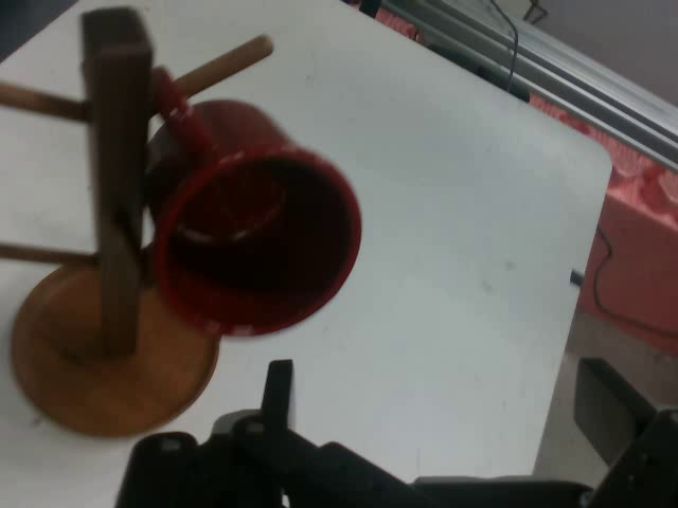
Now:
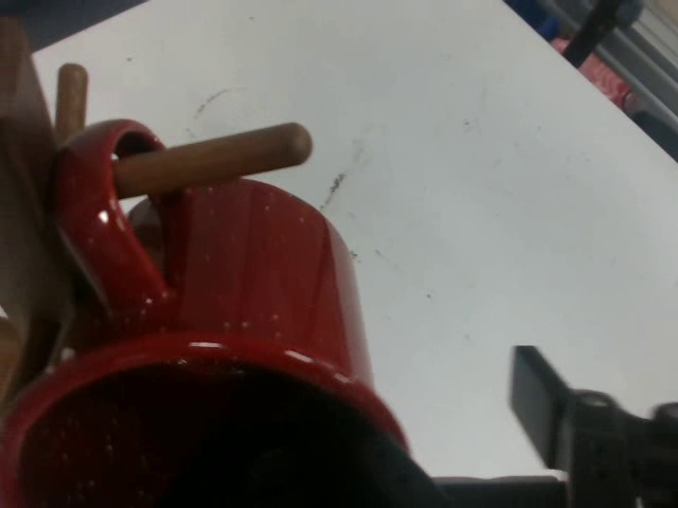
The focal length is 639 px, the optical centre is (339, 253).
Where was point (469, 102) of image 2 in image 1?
[304, 60]
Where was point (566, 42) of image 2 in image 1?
[359, 3]
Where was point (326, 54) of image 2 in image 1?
[184, 49]
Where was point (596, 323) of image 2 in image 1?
[442, 191]
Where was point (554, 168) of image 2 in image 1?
[381, 94]
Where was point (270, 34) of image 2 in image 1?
hidden
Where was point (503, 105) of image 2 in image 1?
[330, 57]
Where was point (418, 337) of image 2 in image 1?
hidden
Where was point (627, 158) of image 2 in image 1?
[428, 74]
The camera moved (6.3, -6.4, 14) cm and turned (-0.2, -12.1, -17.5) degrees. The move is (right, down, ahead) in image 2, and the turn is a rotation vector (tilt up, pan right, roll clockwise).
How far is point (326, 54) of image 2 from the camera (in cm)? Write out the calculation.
Same point in image 1: (184, 49)
Lens distortion: small
Corrected for the turn = (184, 49) rotated by (0.2, 12.1, 17.5) degrees = (387, 34)
Shift in x = 387 - 326 = 61 px
Pixels from centre = 387 - 339 = 48 px
Depth = (focal length × move right - pixels from centre × move ahead) / shift = (639 × 6.3 - 48 × 14) / 61 = (4025.7 - 672) / 61 = 3353.7 / 61 = 55.0 cm
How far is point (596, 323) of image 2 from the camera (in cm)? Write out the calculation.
Same point in image 1: (442, 191)
Lens distortion: small
Corrected for the turn = (442, 191) rotated by (0.2, 12.1, 17.5) degrees = (601, 242)
Shift in y = 242 - 323 = -81 px
Pixels from centre = 242 - 253 = -11 px
Depth = (focal length × move down - pixels from centre × move ahead) / shift = (639 × (-6.4) - (-11) × 14) / (-81) = (-4089.6 - (-154)) / (-81) = -3935.6 / (-81) = 48.6 cm
